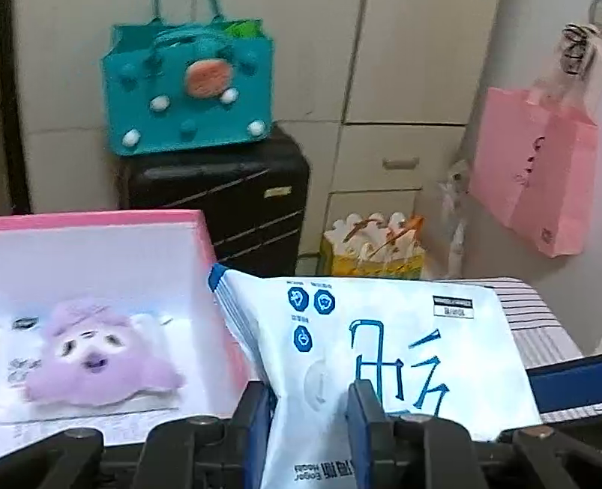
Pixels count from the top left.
**Question:** Report the depth value at the point at <480, 108>.
Options: 1.34 m | 2.42 m
**Answer:** 1.34 m

**Question:** Pick the farther one: the point at <401, 230> or the point at <151, 274>.
Options: the point at <151, 274> | the point at <401, 230>
**Answer:** the point at <401, 230>

**Question:** What's the camera's distance to the point at <567, 274>?
Options: 7.32 m | 3.81 m | 1.04 m | 1.99 m
**Answer:** 1.04 m

**Question:** What depth would a depth sensor at the camera report for the point at <339, 424>?
Options: 0.16 m | 0.35 m | 0.08 m
**Answer:** 0.16 m

**Question:** Report the depth value at the point at <536, 462>.
Options: 0.05 m | 0.08 m
**Answer:** 0.08 m

**Question:** The point at <354, 13> closer than 2 m to the lens?
Options: No | Yes
**Answer:** Yes

**Question:** what is distance between the point at <339, 424> and the point at <354, 13>
Options: 1.11 m | 1.64 m | 2.43 m
**Answer:** 1.11 m

